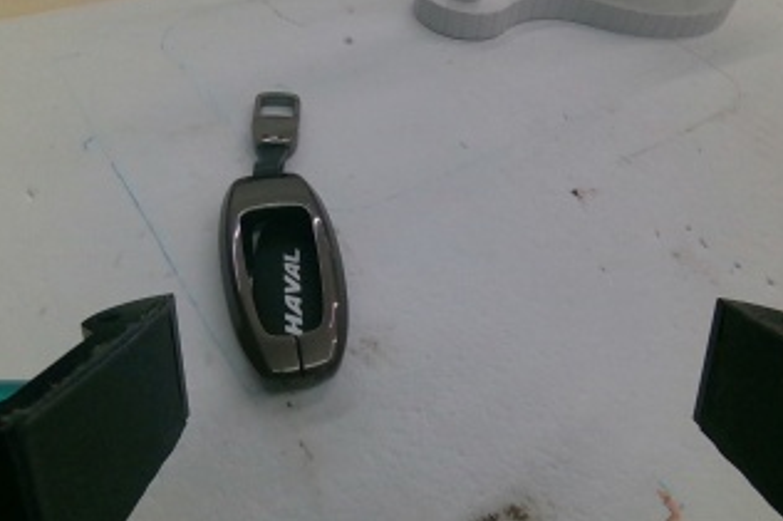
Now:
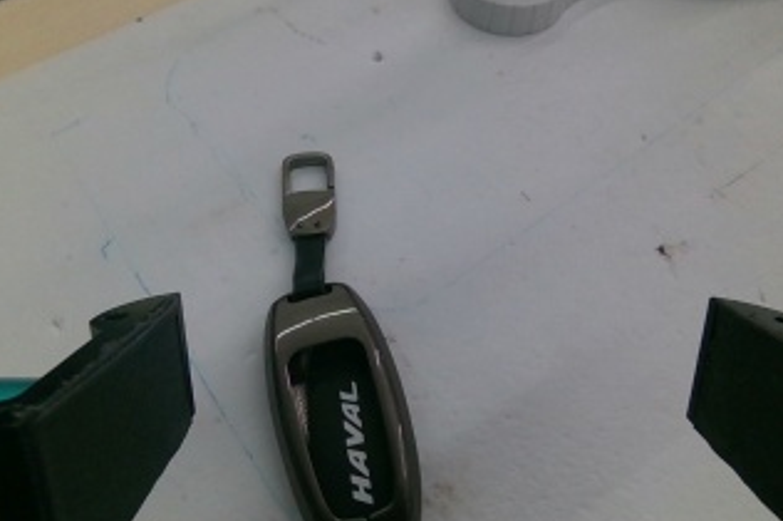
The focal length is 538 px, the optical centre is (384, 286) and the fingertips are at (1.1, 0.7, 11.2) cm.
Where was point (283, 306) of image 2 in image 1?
[241, 186]
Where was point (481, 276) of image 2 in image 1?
[420, 194]
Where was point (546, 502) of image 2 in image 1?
[461, 361]
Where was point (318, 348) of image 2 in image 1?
[269, 222]
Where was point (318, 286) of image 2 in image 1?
[276, 173]
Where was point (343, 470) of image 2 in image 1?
[279, 309]
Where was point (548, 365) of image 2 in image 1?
[472, 262]
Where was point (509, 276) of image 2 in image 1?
[444, 197]
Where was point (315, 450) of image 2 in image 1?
[257, 293]
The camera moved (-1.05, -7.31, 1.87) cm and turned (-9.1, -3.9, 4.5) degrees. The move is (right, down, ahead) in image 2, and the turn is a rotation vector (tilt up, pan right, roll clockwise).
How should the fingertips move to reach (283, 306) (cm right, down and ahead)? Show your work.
In image 1: (241, 186)
Lens distortion: small
Without the rotation = (241, 186) rotated by (9.1, 3.9, -4.5) degrees = (264, 107)
Parallax in y = 107 - 306 = -199 px
Pixels from centre = 107 - 286 = -179 px
Depth = (focal length * move down - pixels from centre * move ahead) / parallax = (538 * (-7.31) - (-179) * 1.87) / (-199) = (-3932.78 - (-334.73)) / (-199) = -3598.05 / (-199) = 18.1 cm
Right of the camera = (x - centre x) * depth / focal length = (283 - 384) * 18.1 / 538 = -3.4 cm
Down from the camera = (y - centre y) * depth / focal length = (306 - 286) * 18.1 / 538 = 0.7 cm
Offset = (right, down, depth) - fingertips = (-3.4, 0.7, 18.1) - (1.1, 0.7, 11.2) = (-4.5, 0.0, 6.9) cm
Would closing now pinch that exact spot? no
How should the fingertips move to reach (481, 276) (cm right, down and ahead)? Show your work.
In image 1: (420, 194)
Lens distortion: small
Without the rotation = (420, 194) rotated by (9.1, 3.9, -4.5) degrees = (448, 98)
Parallax in y = 98 - 276 = -178 px
Pixels from centre = 98 - 286 = -188 px
Depth = (focal length * move down - pixels from centre * move ahead) / parallax = (538 * (-7.31) - (-188) * 1.87) / (-178) = (-3932.78 - (-351.56)) / (-178) = -3581.22 / (-178) = 20.1 cm
Right of the camera = (x - centre x) * depth / focal length = (481 - 384) * 20.1 / 538 = 3.6 cm
Down from the camera = (y - centre y) * depth / focal length = (276 - 286) * 20.1 / 538 = -0.4 cm
Offset = (right, down, depth) - fingertips = (3.6, -0.4, 20.1) - (1.1, 0.7, 11.2) = (2.5, -1.1, 8.9) cm
Would closing now pinch that exact spot? no
